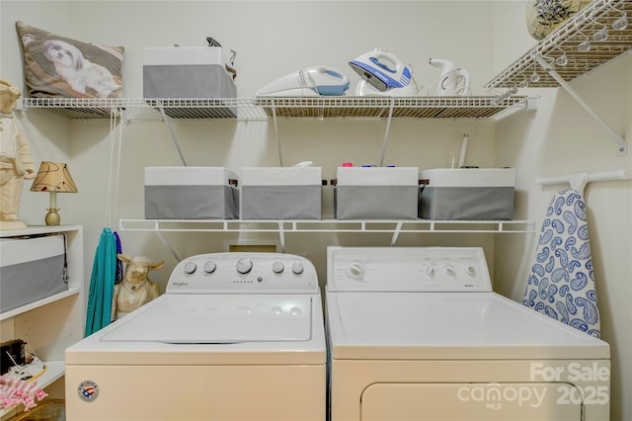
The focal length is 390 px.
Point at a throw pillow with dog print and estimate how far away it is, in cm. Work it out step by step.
Pixel: (69, 65)
Endpoints: (24, 52), (121, 81)
Span in pixels = sqrt((121 - 24)**2 + (81 - 52)**2) = 101 px
Physical span ~ 43.0 cm
Depth = focal length * physical span / span in pixels = 390 * 43.0 / 101 = 166.0 cm
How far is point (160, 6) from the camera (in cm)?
182.8
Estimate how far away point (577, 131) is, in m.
1.340
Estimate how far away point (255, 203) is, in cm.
153.7
